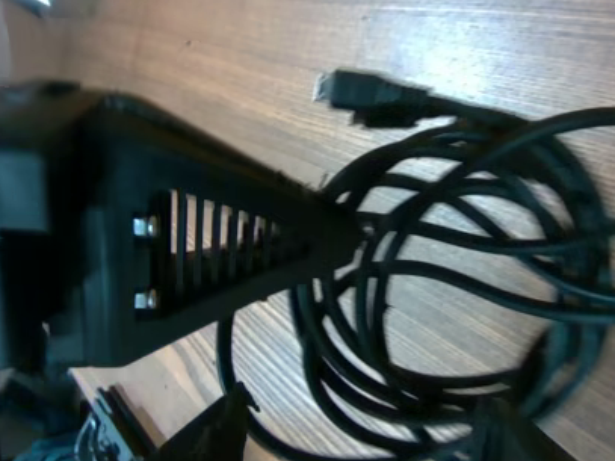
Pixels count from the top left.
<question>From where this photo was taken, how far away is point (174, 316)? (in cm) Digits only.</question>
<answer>13.9</answer>
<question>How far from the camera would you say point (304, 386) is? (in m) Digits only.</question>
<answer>0.365</answer>
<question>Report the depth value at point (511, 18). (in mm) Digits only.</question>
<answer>266</answer>
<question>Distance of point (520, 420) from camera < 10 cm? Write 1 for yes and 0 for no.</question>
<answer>1</answer>
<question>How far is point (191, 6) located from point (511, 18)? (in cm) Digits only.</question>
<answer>36.7</answer>
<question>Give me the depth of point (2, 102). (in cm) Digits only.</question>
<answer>12.4</answer>
